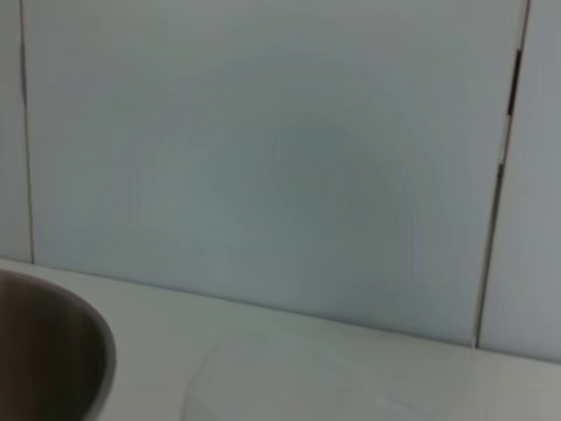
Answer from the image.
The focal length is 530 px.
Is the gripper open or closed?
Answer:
It can't be told from this photo, because no gripper jaws can be clearly made out.
How far is the spot at pixel (164,40) from where the picture was taken? I need it in centimeters.
Answer:
42.0 centimeters
Work out how far the spot @ (273,386) is from the spot at pixel (250,243). I need it in centimeters.
Answer:
13.9 centimeters
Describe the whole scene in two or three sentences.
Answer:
A pale, bluish-white upright surface divided by thin vertical seams stands behind a whitish flat surface. A dark, blurry rounded object is partly visible in the lower left corner, and a faint pale shape shows at the bottom near the middle. The picture is soft and dimly lit.
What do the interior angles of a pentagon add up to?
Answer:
540 degrees
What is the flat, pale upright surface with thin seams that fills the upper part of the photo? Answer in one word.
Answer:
Wall
